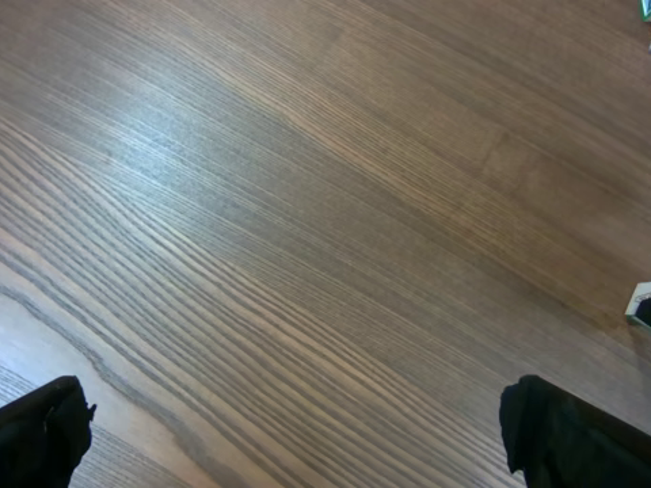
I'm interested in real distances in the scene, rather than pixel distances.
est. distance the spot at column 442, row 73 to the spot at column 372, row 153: 10 cm
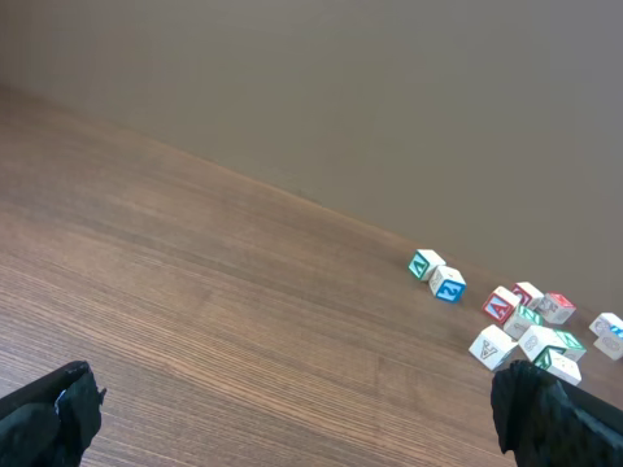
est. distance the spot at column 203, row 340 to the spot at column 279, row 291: 11 cm
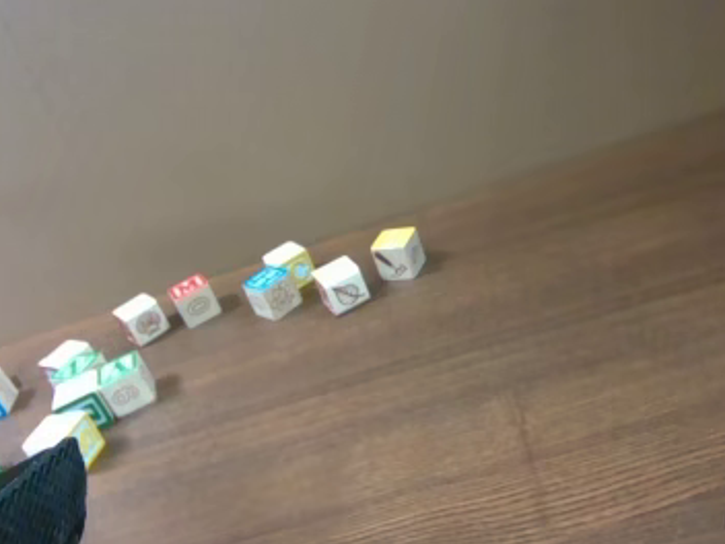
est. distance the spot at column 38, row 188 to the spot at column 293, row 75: 25 cm
